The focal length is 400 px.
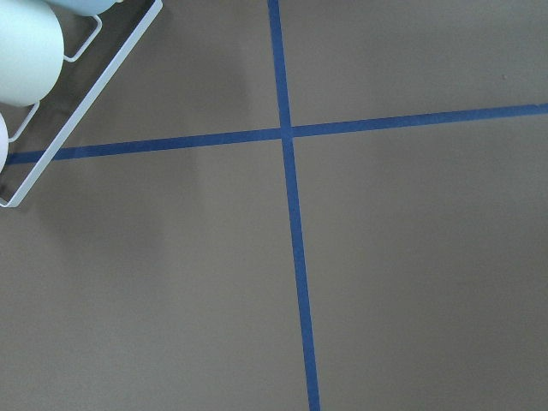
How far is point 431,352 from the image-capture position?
0.361 m

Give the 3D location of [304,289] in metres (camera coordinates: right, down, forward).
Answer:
(0.027, 0.074, 0.357)

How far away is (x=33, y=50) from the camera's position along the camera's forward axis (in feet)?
0.812

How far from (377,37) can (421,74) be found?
0.053 metres

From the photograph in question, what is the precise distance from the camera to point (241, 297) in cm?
35.5

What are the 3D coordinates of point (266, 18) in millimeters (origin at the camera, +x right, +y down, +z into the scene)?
(-7, -171, 359)

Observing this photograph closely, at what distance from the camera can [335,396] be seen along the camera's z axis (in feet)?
1.171

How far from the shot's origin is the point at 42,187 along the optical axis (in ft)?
1.149

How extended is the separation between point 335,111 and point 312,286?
15.9 cm

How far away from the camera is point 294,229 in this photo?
1.174ft

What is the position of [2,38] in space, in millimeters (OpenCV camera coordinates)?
(-160, -100, 232)

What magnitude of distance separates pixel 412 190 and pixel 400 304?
0.340 feet

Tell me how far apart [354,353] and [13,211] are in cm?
32.7

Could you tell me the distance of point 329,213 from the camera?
35.9 centimetres

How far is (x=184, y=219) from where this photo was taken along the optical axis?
0.355 m

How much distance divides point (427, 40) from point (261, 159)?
0.187 metres

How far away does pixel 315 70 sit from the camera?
14.18 inches

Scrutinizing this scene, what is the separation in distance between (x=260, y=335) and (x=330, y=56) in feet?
0.850
